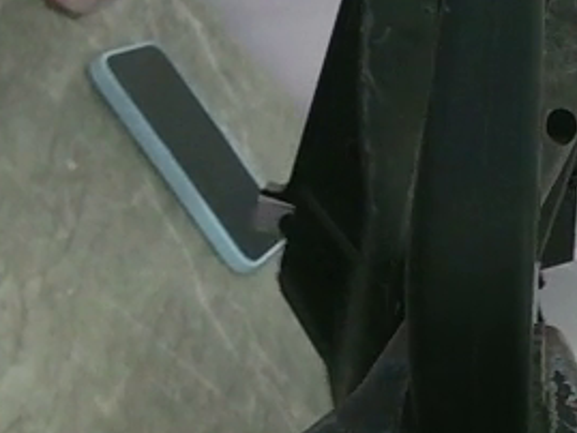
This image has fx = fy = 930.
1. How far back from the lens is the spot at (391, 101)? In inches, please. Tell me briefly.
Along the camera's viewing axis, the spot at (391, 101) is 8.2 inches out.
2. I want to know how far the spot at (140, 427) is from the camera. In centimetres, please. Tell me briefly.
Looking through the camera, the spot at (140, 427) is about 45.9 centimetres away.
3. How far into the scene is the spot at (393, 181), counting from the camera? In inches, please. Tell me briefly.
From the viewpoint of this photo, the spot at (393, 181) is 7.9 inches away.
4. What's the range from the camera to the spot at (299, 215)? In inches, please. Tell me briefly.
Seen from the camera, the spot at (299, 215) lies at a depth of 9.8 inches.
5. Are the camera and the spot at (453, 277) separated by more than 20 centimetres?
No
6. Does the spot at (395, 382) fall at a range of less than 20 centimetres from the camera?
Yes
